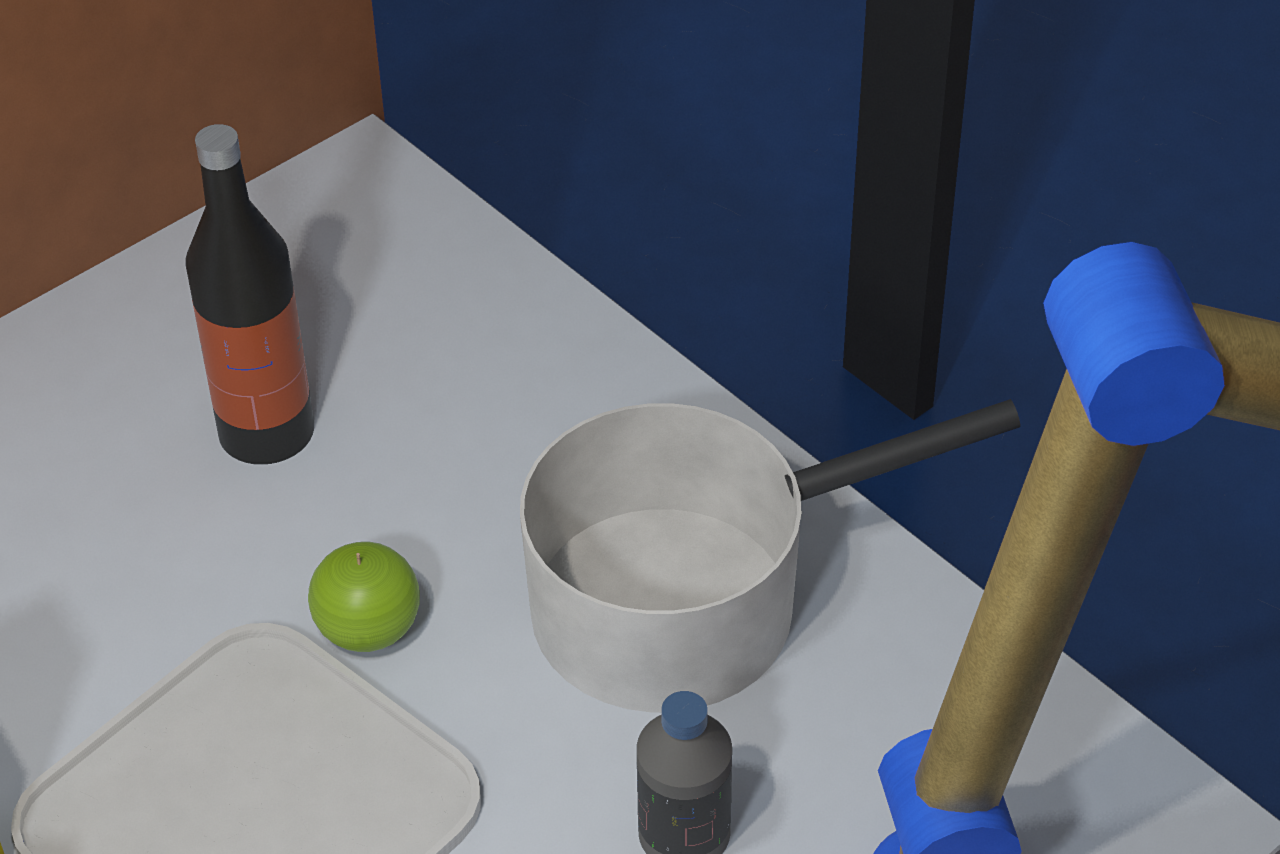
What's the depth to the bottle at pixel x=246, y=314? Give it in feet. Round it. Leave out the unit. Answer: 6
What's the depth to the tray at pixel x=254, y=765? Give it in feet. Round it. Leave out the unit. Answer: 6
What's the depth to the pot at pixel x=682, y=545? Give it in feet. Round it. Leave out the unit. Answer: 6
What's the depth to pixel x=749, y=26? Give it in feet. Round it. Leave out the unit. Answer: 12
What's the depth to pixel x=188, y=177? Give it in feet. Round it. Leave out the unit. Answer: 7
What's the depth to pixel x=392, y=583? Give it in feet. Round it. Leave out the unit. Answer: 6
